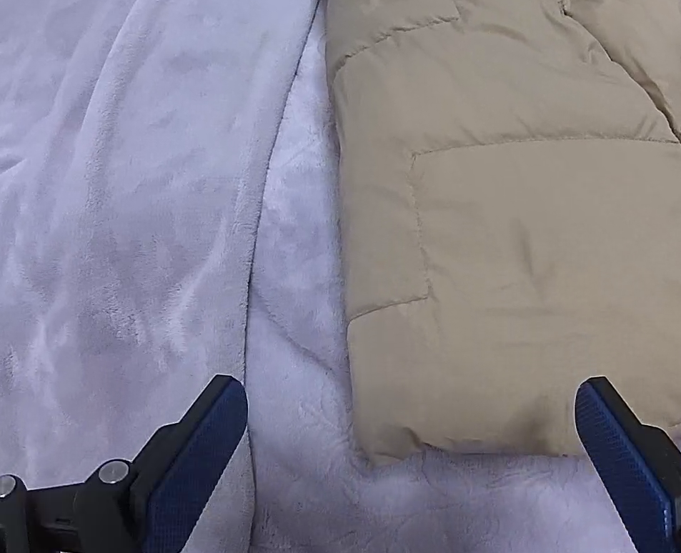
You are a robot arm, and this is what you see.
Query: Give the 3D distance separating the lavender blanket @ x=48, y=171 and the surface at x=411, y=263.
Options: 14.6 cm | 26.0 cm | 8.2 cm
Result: 26.0 cm
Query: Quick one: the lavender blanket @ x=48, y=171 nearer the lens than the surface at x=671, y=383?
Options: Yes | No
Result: No
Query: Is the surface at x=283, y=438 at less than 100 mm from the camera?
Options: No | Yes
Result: No
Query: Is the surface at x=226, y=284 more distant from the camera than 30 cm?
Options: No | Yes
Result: No
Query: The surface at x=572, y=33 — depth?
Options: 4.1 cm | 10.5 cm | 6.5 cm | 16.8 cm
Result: 16.8 cm
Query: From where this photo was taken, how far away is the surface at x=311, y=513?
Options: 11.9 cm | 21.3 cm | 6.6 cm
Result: 21.3 cm
